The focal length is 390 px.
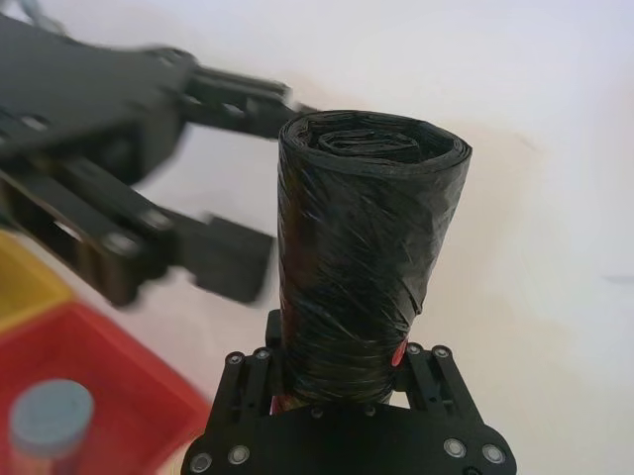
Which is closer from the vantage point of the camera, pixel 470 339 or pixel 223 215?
pixel 470 339

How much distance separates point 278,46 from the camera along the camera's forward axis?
23.0cm

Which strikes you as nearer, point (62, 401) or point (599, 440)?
point (599, 440)

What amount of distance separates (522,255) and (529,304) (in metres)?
0.03

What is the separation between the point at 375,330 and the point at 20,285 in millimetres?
417

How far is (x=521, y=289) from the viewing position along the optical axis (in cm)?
21.9

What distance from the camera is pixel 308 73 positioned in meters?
0.23

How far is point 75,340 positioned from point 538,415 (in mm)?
391

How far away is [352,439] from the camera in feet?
0.33

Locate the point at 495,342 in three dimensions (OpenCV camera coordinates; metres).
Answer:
(0.110, 0.064, 0.234)

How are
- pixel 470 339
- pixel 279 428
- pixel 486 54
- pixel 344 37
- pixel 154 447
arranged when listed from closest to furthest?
pixel 279 428 → pixel 486 54 → pixel 344 37 → pixel 470 339 → pixel 154 447

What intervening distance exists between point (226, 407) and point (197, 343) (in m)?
0.22

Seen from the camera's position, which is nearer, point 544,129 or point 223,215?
point 544,129

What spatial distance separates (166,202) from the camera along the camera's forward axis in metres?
0.30

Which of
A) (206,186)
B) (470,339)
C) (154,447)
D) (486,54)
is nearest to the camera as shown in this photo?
(486,54)

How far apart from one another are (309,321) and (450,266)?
14.3 centimetres

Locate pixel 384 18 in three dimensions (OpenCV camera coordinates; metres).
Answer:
(0.037, -0.115, 0.203)

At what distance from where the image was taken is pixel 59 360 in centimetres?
37.8

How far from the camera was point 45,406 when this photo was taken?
0.28 meters

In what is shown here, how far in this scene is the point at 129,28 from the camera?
0.27 m

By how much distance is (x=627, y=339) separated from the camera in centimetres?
20.5

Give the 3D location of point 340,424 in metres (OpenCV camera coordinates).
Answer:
(0.007, 0.051, 0.107)
